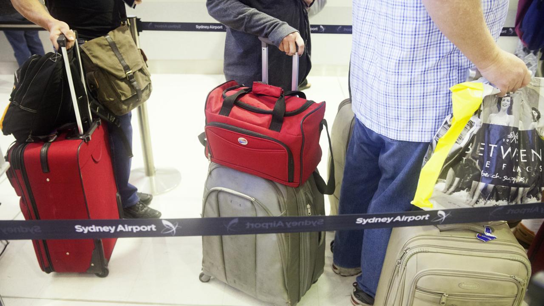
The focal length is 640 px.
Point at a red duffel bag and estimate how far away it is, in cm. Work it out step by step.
Pixel: (266, 132)
Endpoints: (206, 105), (333, 170)
Size in the image = √((333 - 206)² + (170 - 105)²) = 143 px
True size ≈ 53.0 cm
Distance = focal length × true size / size in the image = 640 × 53.0 / 143 = 237.2 cm
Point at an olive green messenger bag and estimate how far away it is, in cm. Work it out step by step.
Pixel: (116, 71)
Endpoints: (104, 35), (129, 110)
Size in the image = √((129 - 104)² + (110 - 35)²) = 79 px
True size ≈ 33.4 cm
Distance = focal length × true size / size in the image = 640 × 33.4 / 79 = 270.6 cm
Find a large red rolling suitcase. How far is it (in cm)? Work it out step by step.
Pixel: (68, 184)
Endpoints: (63, 40), (72, 270)
Size in the image = √((72 - 63)² + (270 - 40)²) = 230 px
True size ≈ 92.7 cm
Distance = focal length × true size / size in the image = 640 × 92.7 / 230 = 257.9 cm
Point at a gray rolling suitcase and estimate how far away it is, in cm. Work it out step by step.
Pixel: (340, 147)
Endpoints: (332, 214), (347, 98)
Size in the image = √((347 - 332)² + (214 - 98)²) = 117 px
True size ≈ 49.7 cm
Distance = focal length × true size / size in the image = 640 × 49.7 / 117 = 271.9 cm
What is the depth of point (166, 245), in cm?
299.3
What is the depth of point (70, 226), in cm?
215.4
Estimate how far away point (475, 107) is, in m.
2.020
